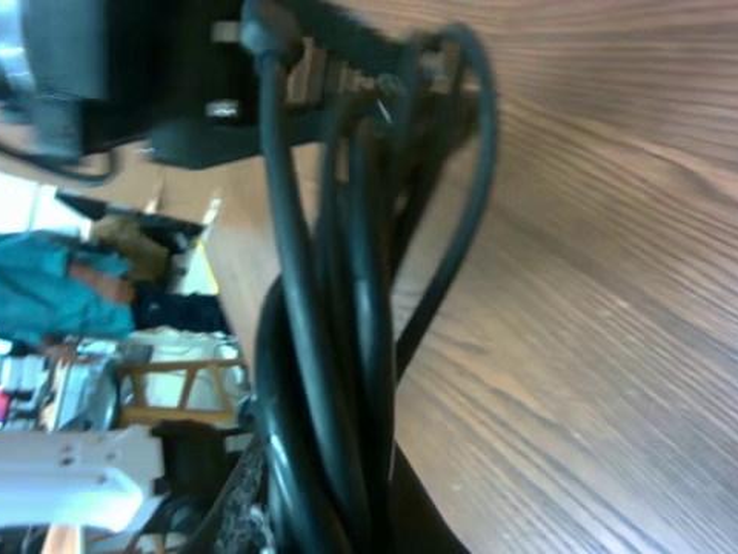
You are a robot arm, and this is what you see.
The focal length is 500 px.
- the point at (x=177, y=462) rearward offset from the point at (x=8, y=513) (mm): 67
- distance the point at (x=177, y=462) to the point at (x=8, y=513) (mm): 114
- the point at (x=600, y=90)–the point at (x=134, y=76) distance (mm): 293
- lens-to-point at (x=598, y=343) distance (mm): 296
